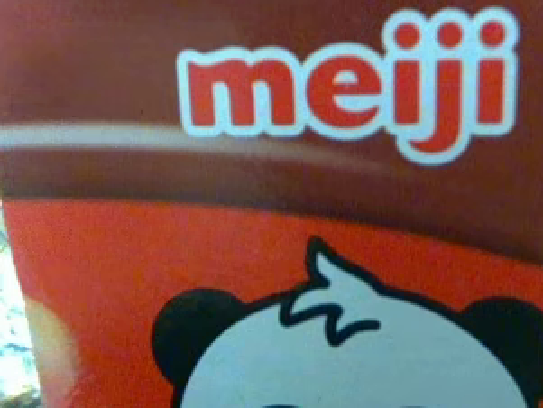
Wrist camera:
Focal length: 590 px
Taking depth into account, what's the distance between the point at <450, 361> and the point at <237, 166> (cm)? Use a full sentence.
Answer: distance from the point at <450, 361> to the point at <237, 166> is roughly 2.7 centimeters
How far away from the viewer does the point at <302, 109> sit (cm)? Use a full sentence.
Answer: The estimated depth of the point at <302, 109> from the camera is 5.3 centimeters.
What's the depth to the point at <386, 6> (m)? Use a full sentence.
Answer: The distance from the camera to the point at <386, 6> is 0.049 meters.
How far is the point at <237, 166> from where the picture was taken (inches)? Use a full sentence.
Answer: From the viewpoint of this photo, the point at <237, 166> is 2.2 inches away.
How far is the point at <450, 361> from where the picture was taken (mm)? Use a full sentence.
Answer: Measured from the camera, the point at <450, 361> is 54 millimeters away.
